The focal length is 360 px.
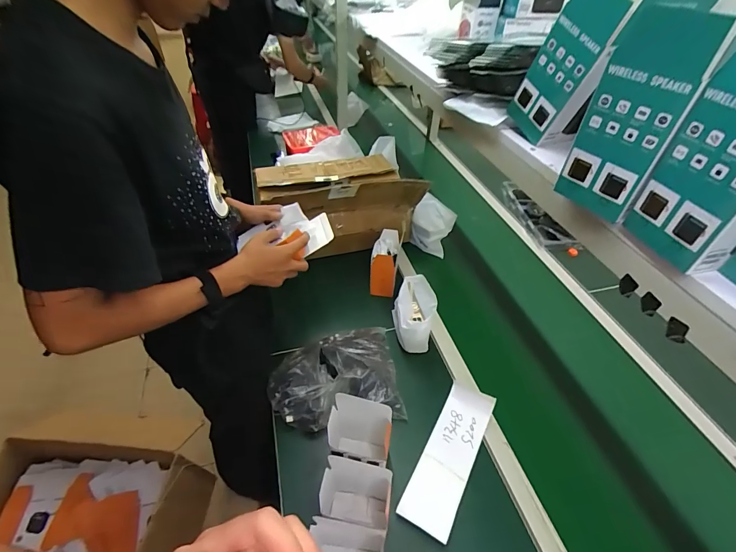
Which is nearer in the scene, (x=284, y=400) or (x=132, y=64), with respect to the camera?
(x=132, y=64)

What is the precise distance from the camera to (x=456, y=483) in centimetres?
66.1

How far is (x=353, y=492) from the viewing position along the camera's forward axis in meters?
0.638

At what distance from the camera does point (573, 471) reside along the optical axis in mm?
1020

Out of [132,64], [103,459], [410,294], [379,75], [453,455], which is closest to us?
[132,64]

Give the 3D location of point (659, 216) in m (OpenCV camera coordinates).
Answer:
(0.291, -0.060, 0.361)

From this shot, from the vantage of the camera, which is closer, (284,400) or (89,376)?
(284,400)

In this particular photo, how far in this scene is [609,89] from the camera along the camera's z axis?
364 mm

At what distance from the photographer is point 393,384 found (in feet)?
2.437

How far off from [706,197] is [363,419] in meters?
0.548

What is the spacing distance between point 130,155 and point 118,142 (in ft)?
0.067

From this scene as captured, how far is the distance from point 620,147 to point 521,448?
1.030 meters

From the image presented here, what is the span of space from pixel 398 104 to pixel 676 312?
2.351 m

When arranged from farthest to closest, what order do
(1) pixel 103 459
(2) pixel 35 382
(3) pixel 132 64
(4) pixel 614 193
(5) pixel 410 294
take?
1. (2) pixel 35 382
2. (1) pixel 103 459
3. (5) pixel 410 294
4. (3) pixel 132 64
5. (4) pixel 614 193

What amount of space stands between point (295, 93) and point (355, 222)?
144.9 centimetres

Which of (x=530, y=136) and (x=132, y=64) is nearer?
(x=132, y=64)

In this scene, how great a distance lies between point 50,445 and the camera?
1070 mm

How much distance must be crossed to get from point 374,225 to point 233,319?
1.768ft

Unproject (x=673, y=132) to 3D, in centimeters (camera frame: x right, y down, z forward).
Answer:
(28.1, -13.2, 33.3)

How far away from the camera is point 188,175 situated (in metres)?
0.503

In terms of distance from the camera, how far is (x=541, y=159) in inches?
20.62

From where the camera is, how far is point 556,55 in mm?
480

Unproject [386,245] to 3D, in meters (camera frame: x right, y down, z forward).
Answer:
(0.049, -0.080, 0.952)
